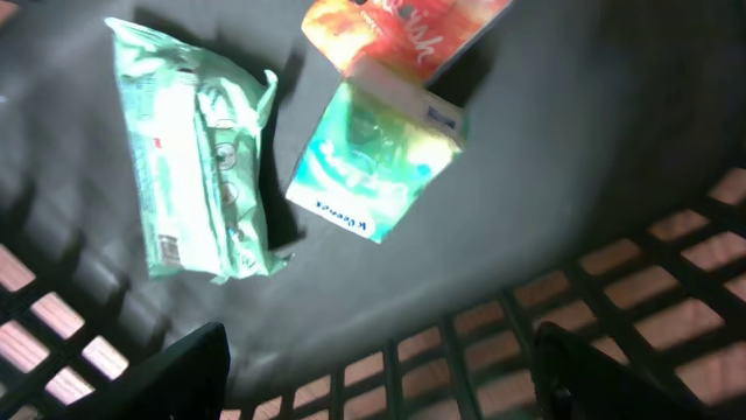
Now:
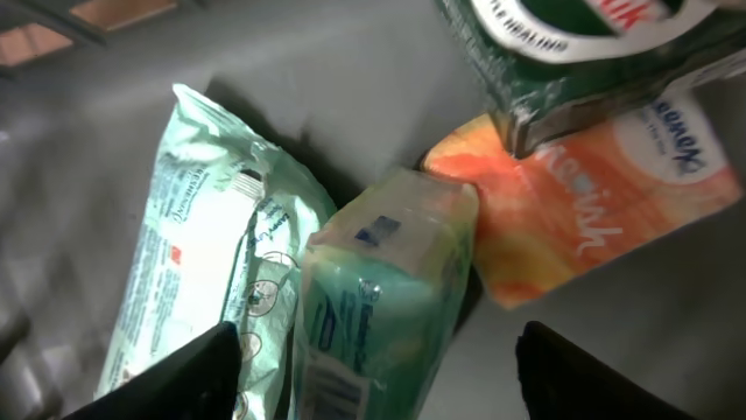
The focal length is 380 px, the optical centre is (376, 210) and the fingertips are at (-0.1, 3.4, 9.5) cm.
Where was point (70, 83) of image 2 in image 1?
[29, 41]
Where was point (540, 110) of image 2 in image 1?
out of view
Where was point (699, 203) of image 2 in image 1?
[489, 3]
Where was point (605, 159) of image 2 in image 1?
out of view
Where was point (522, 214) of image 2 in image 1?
[374, 45]
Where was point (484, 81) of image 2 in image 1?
out of view
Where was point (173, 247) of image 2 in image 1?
[154, 139]
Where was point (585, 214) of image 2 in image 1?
[415, 32]
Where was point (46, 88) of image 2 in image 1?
[12, 50]
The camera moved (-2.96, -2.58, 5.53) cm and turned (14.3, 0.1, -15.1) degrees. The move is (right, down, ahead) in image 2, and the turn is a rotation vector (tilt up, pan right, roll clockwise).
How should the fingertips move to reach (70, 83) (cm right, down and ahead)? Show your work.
Match in image 1: (29, 41)
Lens distortion: small
Corrected for the turn = (29, 41) rotated by (-14.3, -0.1, 15.1) degrees = (101, 70)
Parallax in x = 101 - 70 = 31 px
Pixels from centre = 101 - 376 = -275 px
Depth = (focal length * move right - pixels from centre * move ahead) / parallax = (380 * (-2.96) - (-275) * 5.53) / 31 = (-1124.8 - (-1520.75)) / 31 = 395.95 / 31 = 12.8 cm
Right of the camera = (x - centre x) * depth / focal length = (70 - 376) * 12.8 / 380 = -10.3 cm
Down from the camera = (y - centre y) * depth / focal length = (83 - 210) * 12.8 / 380 = -4.3 cm
Offset = (right, down, depth) - fingertips = (-10.3, -4.3, 12.8) - (-0.1, 3.4, 9.5) = (-10.2, -7.7, 3.3) cm
Between the fingers? no
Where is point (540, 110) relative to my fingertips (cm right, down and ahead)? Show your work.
Match in image 1: out of view, so can't triangulate
Estimated depth ≈ 8.4 cm
Right of the camera = (x - centre x) * depth / focal length = (540 - 376) * 8.4 / 380 = 3.6 cm
Down from the camera = (y - centre y) * depth / focal length = (110 - 210) * 8.4 / 380 = -2.2 cm
Offset = (right, down, depth) - fingertips = (3.6, -2.2, 8.4) - (-0.1, 3.4, 9.5) = (3.7, -5.6, -1.1) cm
Between the fingers? no
